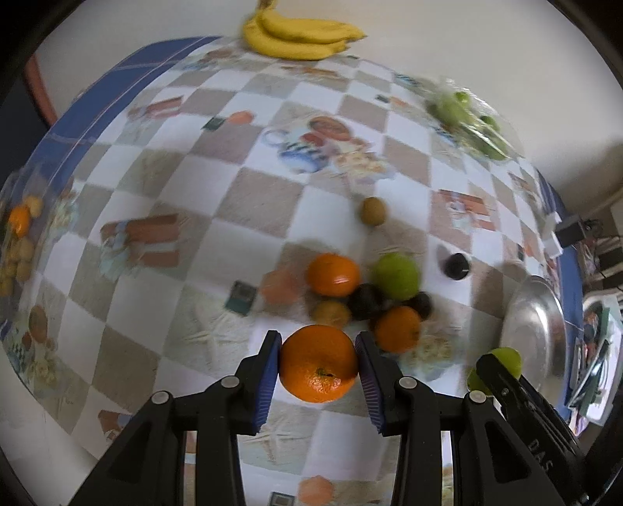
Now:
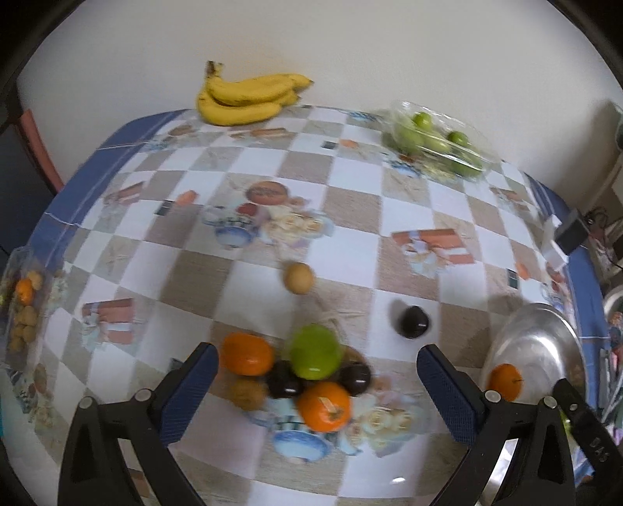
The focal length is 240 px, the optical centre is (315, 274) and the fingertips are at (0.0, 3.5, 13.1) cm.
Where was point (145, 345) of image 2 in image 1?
[196, 267]
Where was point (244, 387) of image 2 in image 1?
[334, 308]
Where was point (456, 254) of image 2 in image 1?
[483, 220]
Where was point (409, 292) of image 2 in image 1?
[452, 242]
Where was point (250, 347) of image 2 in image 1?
[342, 266]
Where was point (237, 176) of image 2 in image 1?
[297, 106]
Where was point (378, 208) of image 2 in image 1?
[428, 166]
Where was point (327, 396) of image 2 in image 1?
[412, 316]
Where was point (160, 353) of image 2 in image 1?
[218, 276]
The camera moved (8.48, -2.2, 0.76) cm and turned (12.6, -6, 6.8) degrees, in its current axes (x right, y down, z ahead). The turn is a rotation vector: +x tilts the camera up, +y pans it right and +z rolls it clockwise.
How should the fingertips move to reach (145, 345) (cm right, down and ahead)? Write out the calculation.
Same point in image 1: (196, 267)
Lens distortion: too large to triangulate
Estimated depth: about 17.6 cm
Right of the camera: about -16.0 cm
Down from the camera: about 6.7 cm
Offset = (right, down, depth) - fingertips = (-16.0, 6.7, 17.6) - (0.0, 3.5, 13.1) = (-16.0, 3.2, 4.5) cm
Would the fingertips close on that exact spot? no
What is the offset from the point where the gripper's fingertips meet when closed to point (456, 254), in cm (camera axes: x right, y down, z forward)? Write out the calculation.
Same point in image 1: (483, 220)
Lens distortion: too large to triangulate
Estimated depth: about 23.9 cm
Right of the camera: about 16.1 cm
Down from the camera: about -2.3 cm
Offset = (right, down, depth) - fingertips = (16.1, -2.3, 23.9) - (0.0, 3.5, 13.1) = (16.1, -5.8, 10.8) cm
Would the fingertips close on that exact spot? no
